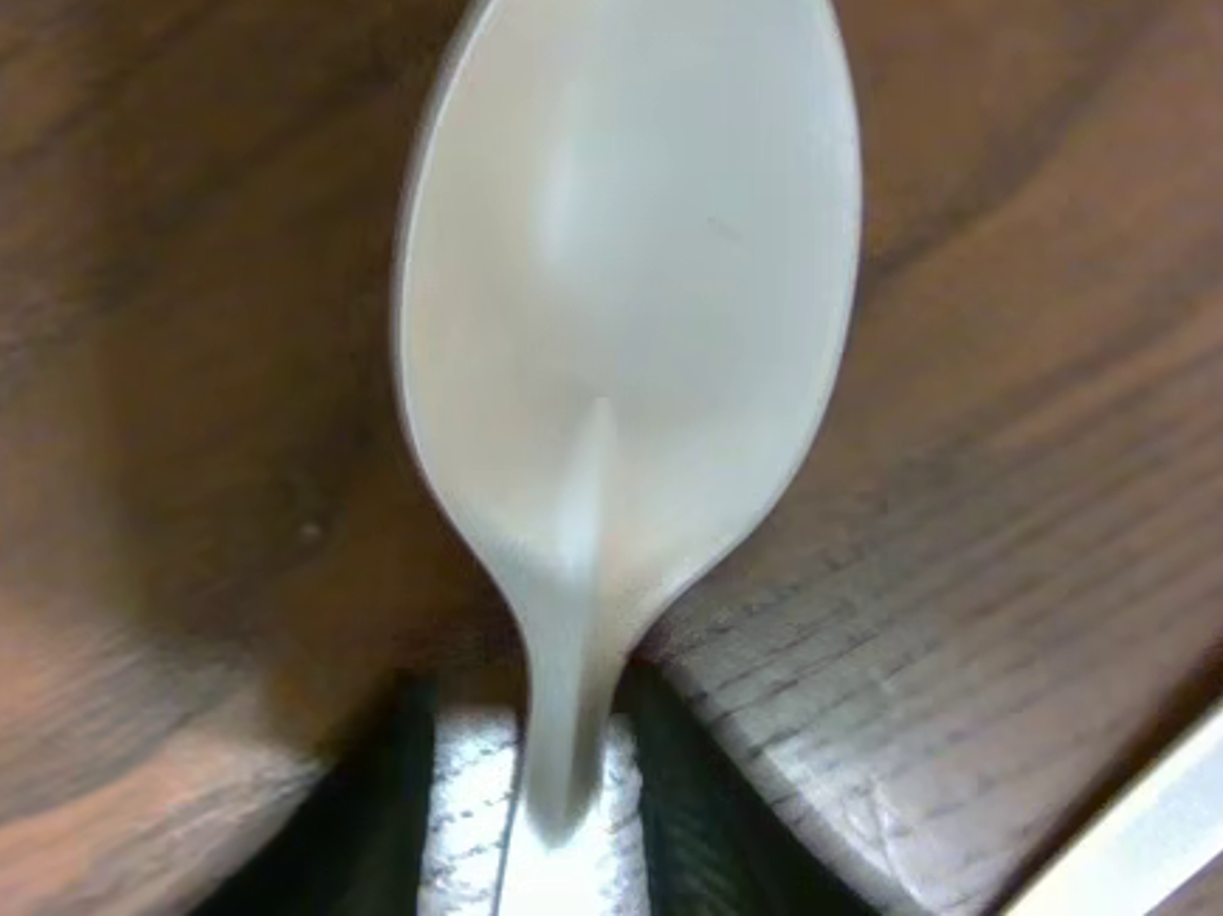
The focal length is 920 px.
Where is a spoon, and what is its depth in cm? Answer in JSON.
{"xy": [629, 255], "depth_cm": 8.2}
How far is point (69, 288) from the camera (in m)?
0.088
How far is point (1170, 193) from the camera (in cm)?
8.5
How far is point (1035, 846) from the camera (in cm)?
10.1
